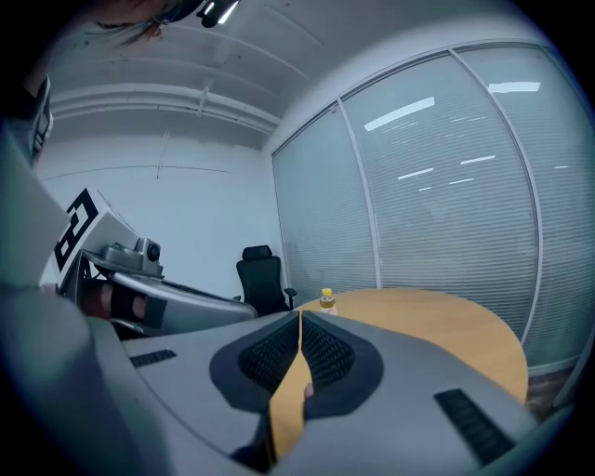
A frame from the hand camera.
- Which of the two, pixel (x=245, y=234) or the bottle at pixel (x=326, y=298), is further from the camera?
a. pixel (x=245, y=234) b. the bottle at pixel (x=326, y=298)
- a
- How far off is pixel (x=190, y=259) from pixel (x=245, y=234)?
a. 2.3 feet b. 3.4 feet
- a
- Tell me the distance from the viewpoint to pixel (x=428, y=195).
a. 1.0 feet b. 2.1 feet
- b
